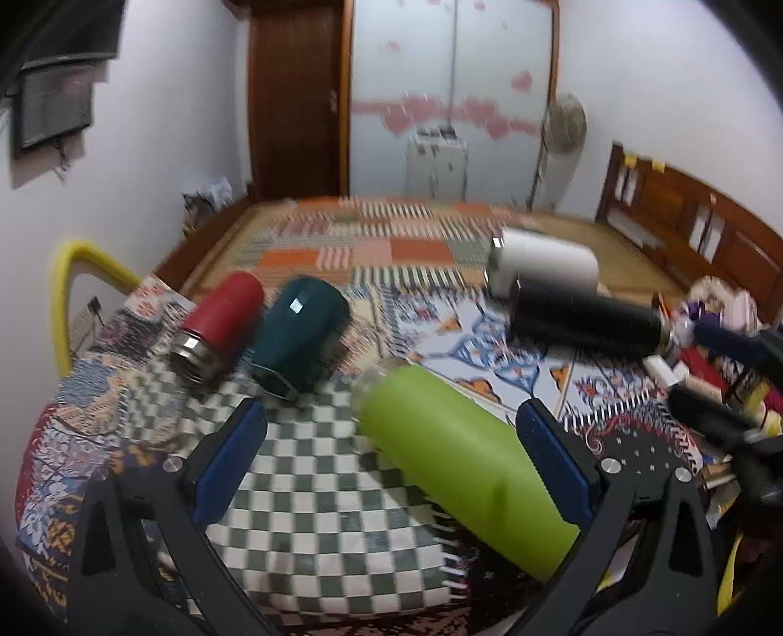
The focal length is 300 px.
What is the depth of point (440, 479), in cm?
13.8
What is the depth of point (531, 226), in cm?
117.2
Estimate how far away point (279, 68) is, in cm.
179.5
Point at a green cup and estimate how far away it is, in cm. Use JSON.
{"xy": [297, 341], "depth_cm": 21.0}
